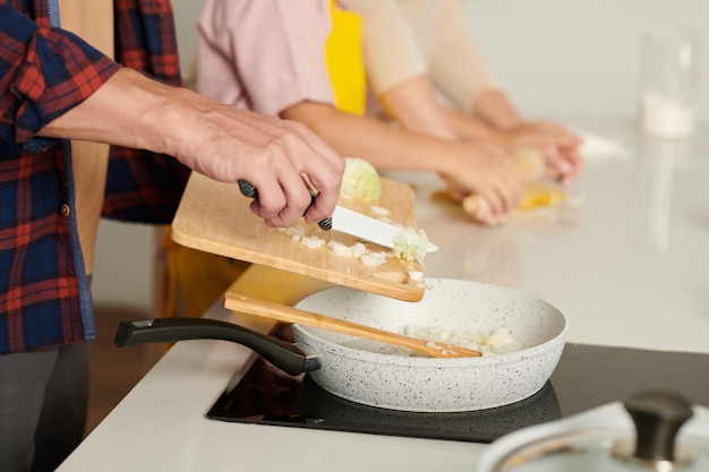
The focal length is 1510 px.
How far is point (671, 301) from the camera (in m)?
1.776
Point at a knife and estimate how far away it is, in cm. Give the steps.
Pixel: (351, 222)
Endpoints: (240, 186), (437, 249)
Size in the image = sqrt((437 - 240)^2 + (249 - 186)^2) = 207 px
True size: about 21.0 cm
Distance from the camera = focal length * true size / size in the image = 1510 * 21.0 / 207 = 153.2 cm
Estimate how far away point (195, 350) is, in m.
1.571
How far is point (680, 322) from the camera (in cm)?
169.5
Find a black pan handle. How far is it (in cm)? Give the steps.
Pixel: (222, 333)
Endpoints: (120, 324), (319, 358)
Size in the image = sqrt((319 - 120)^2 + (358 - 324)^2) = 202 px
True size: about 18.8 cm
Distance from the camera = focal length * true size / size in the image = 1510 * 18.8 / 202 = 140.5 cm
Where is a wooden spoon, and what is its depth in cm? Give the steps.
Pixel: (342, 326)
Endpoints: (227, 299), (478, 355)
Size in the image = sqrt((478 - 227)^2 + (355 - 299)^2) = 257 px
True size: about 24.7 cm
Distance from the camera = focal length * true size / size in the image = 1510 * 24.7 / 257 = 145.1 cm
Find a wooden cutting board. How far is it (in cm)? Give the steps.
Pixel: (278, 249)
Endpoints: (176, 215), (418, 267)
Size in the image = sqrt((418 - 176)^2 + (267 - 215)^2) = 248 px
True size: about 24.3 cm
Distance from the camera = focal length * true size / size in the image = 1510 * 24.3 / 248 = 148.0 cm
